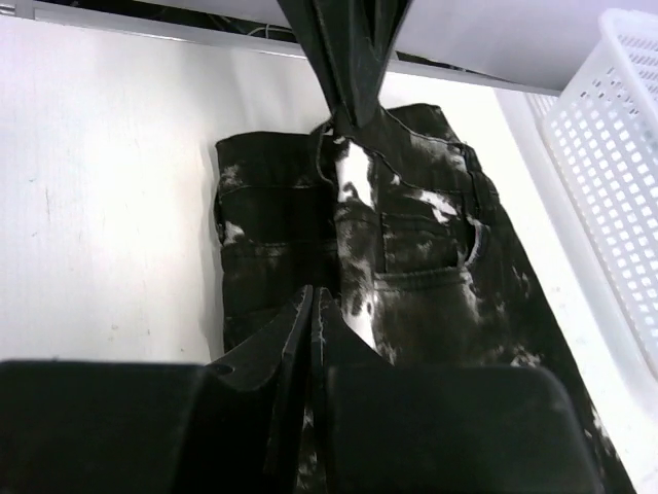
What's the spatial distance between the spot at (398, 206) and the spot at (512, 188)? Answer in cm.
16 cm
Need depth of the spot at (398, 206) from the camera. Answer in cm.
26 cm
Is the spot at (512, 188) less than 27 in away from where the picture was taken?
Yes
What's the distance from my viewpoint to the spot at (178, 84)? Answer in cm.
27 cm
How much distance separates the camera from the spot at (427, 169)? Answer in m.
0.28 m
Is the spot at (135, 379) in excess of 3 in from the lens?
No
